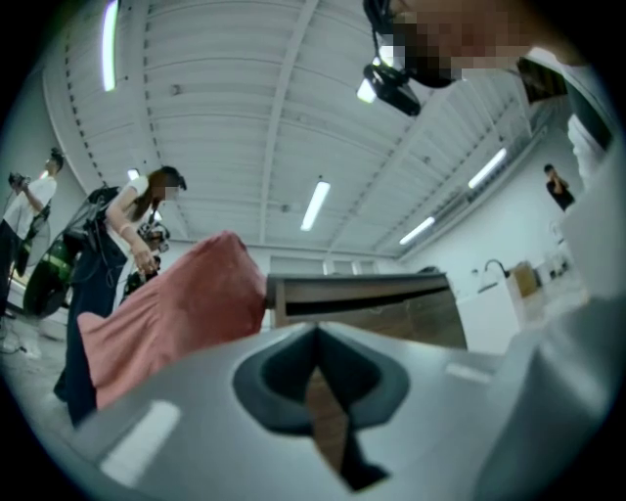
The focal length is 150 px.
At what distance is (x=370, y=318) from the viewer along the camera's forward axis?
0.35 meters

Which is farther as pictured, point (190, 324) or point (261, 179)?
point (261, 179)

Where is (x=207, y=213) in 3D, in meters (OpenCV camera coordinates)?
(-2.248, -0.784, 2.666)

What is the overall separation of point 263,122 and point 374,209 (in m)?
2.76

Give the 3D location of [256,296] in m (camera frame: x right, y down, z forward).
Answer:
(-0.177, 0.140, 0.425)

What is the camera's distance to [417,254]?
4.59 metres

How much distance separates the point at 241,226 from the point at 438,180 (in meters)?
4.59

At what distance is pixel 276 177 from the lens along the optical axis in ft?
7.42

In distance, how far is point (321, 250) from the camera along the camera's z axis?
13.608 feet

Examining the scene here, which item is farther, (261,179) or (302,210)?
(302,210)

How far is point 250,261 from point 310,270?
362.0cm

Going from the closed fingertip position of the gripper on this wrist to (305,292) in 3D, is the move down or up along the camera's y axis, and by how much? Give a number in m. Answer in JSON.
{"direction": "down", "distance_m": 0.042}

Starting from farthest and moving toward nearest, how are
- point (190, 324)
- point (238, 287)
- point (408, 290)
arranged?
point (408, 290) > point (238, 287) > point (190, 324)

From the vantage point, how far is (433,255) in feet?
13.13

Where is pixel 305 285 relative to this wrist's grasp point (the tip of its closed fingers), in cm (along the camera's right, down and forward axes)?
(-2.8, 2.8, 23.0)

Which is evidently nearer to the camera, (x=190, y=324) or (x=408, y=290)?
(x=190, y=324)

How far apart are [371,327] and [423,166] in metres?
3.24

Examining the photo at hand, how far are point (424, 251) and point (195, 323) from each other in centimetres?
575.2

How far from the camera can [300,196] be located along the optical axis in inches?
105.79

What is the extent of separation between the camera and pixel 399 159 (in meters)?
1.91

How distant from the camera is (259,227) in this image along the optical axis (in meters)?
3.33

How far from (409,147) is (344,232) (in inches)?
88.55

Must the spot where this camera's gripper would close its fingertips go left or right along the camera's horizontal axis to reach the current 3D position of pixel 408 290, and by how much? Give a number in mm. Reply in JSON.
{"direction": "right", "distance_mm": 314}

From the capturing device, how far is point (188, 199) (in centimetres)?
224.6

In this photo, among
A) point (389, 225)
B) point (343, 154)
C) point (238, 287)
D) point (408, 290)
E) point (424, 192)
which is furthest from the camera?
point (389, 225)

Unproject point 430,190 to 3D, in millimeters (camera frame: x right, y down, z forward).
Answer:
(2682, -1390, 2705)

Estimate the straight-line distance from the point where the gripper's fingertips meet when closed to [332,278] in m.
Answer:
0.26
